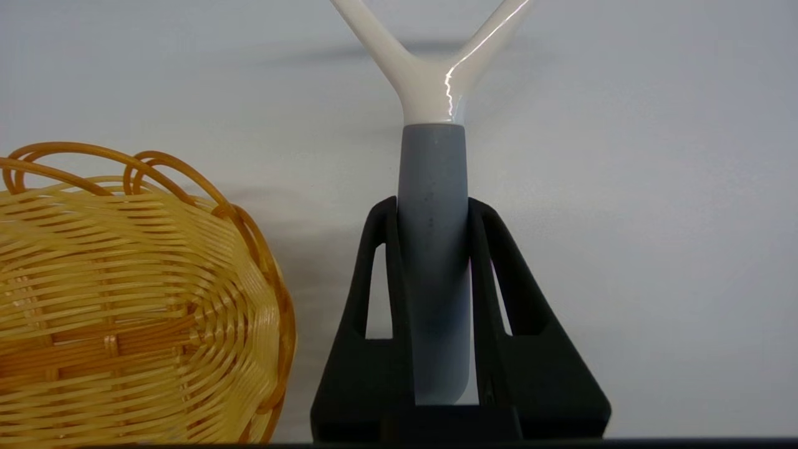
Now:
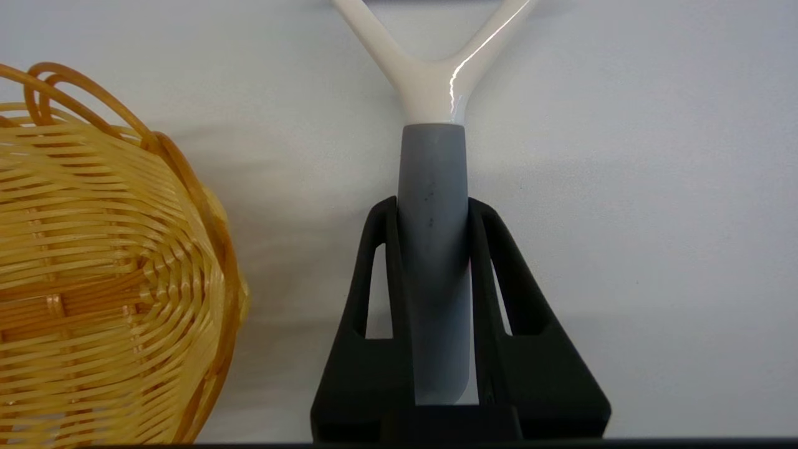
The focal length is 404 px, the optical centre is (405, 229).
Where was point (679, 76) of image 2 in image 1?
[652, 155]
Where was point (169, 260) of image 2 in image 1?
[218, 306]
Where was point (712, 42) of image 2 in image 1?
[677, 129]
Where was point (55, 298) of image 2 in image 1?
[111, 338]
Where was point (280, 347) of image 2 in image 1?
[309, 386]
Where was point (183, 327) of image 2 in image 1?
[226, 367]
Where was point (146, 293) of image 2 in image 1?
[194, 335]
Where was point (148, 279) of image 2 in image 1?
[198, 323]
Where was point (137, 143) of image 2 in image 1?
[209, 210]
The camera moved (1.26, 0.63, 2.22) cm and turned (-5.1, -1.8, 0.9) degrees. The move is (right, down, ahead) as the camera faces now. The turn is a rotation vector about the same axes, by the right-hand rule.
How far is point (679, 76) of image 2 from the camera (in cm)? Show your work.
Same point in image 1: (652, 155)
Lens distortion: small
Without the rotation = (652, 155) rotated by (5.1, 1.8, -0.9) degrees = (674, 111)
Parallax in y = 111 − 76 = 35 px
Pixels from centre = 111 − 229 = -118 px
Depth = (focal length × move down − pixels from centre × move ahead) ÷ parallax = (404 × 0.63 − (-118) × 2.22) ÷ 35 = (254.52 − (-261.96)) ÷ 35 = 516.48 ÷ 35 = 14.8 cm
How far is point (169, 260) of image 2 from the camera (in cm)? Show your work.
Same point in image 1: (218, 306)
Lens distortion: small
Without the rotation = (218, 306) rotated by (5.1, 1.8, -0.9) degrees = (236, 271)
Parallax in x = 236 − 169 = 67 px
Pixels from centre = 236 − 405 = -169 px
Depth = (focal length × move right − pixels from centre × move ahead) ÷ parallax = (404 × 1.26 − (-169) × 2.22) ÷ 67 = (509.04 − (-375.18)) ÷ 67 = 884.22 ÷ 67 = 13.2 cm
